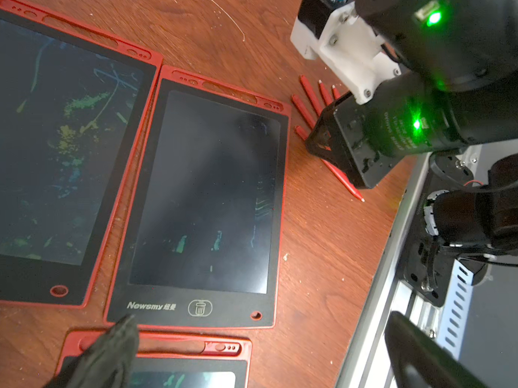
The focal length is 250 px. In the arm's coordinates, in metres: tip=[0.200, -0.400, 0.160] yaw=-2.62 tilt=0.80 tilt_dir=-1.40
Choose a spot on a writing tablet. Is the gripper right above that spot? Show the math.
Writing tablet: pixel (211, 370)
Spot straight below the gripper: (211, 280)
Error right in the picture ≈ 0.002 m
Error up in the picture ≈ -0.066 m
Picture right, in the arm's axes = (cos(yaw), sin(yaw)) = (cos(-2.62), sin(-2.62)) = (-0.867, -0.498)
Picture up, in the arm's axes = (-sin(yaw), cos(yaw)) = (0.498, -0.867)
Move = error right × picture right + error up × picture up = 0.002 × (-0.867, -0.498) + (-0.066) × (0.498, -0.867) = (-0.035, 0.056) m
New position = tip + move = (0.200, -0.400) + (-0.035, 0.056) = (0.165, -0.344) m
Distance to move = √((-0.035)² + 0.056²) = 0.066 m
Lined up (within 0.02 m)? 0.066 ≥ 0.02, so no
